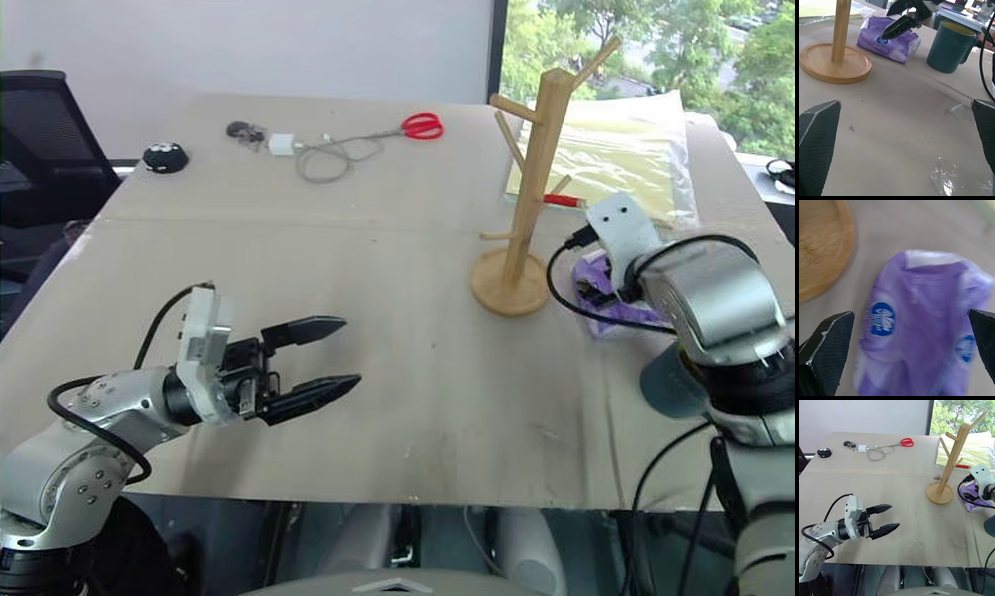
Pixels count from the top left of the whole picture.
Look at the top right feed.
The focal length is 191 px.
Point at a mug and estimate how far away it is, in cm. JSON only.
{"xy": [950, 46], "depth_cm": 38.4}
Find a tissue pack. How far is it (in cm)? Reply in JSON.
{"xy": [887, 42], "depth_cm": 38.4}
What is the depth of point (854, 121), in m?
0.237
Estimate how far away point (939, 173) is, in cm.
20.8
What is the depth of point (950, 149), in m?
0.242
